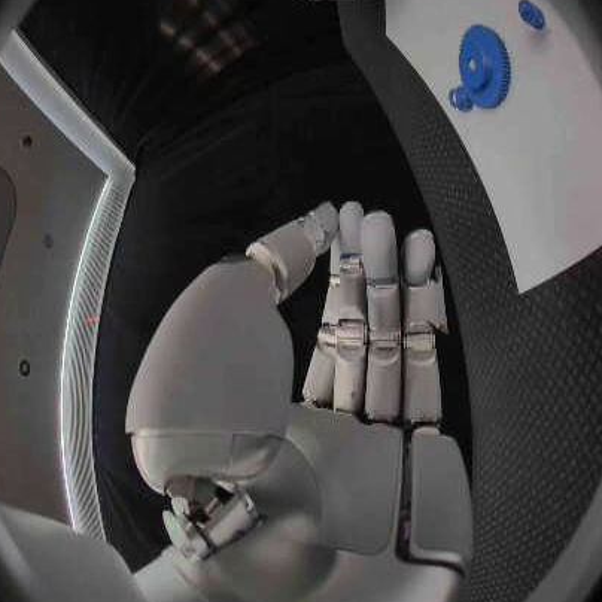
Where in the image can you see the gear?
(476, 64)

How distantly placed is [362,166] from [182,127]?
1.323m

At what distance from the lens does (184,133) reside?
1149mm

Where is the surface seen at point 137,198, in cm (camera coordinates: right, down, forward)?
(-119.7, -59.1, 112.9)

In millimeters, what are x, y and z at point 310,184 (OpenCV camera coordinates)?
(41, -376, 766)

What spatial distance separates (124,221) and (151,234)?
19.04 inches

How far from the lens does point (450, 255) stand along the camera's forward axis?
0.256 meters

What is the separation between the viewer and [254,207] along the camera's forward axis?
80.9 cm

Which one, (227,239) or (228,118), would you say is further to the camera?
(228,118)

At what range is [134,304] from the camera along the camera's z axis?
0.898 m

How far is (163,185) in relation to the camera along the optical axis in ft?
3.474

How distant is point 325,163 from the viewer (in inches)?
30.45

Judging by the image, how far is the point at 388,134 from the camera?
0.735 metres

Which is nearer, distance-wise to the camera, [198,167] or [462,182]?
[462,182]

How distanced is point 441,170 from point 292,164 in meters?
0.716

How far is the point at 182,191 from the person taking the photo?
97.9 cm

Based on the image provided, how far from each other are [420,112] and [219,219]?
0.833m

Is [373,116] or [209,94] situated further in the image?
[209,94]
